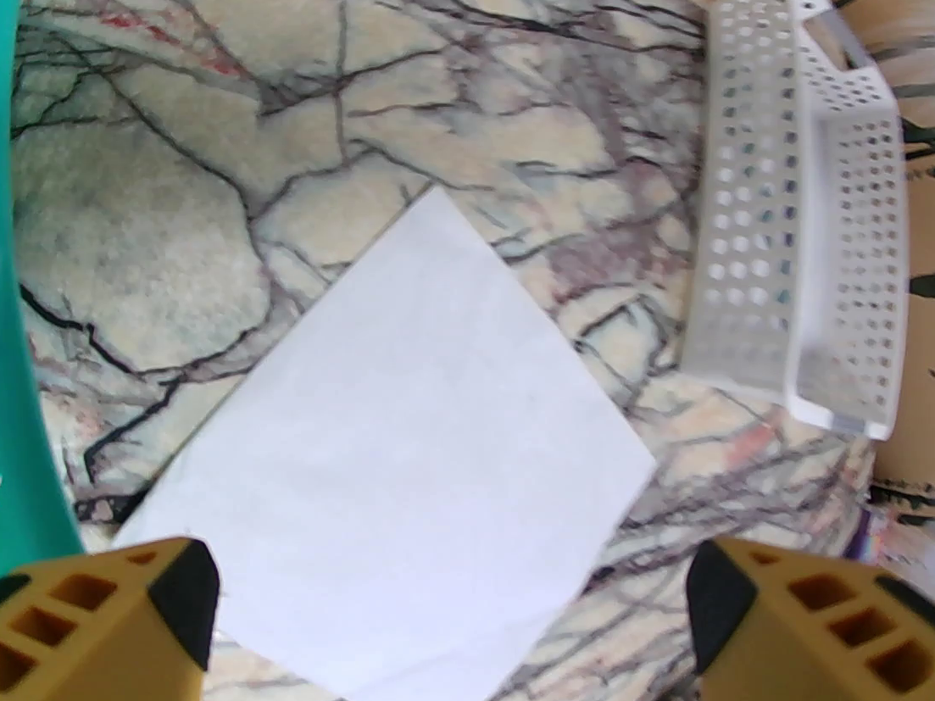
Q: how far are the fingertips from the napkin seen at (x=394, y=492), in mm? Answer: My estimate: 137 mm.
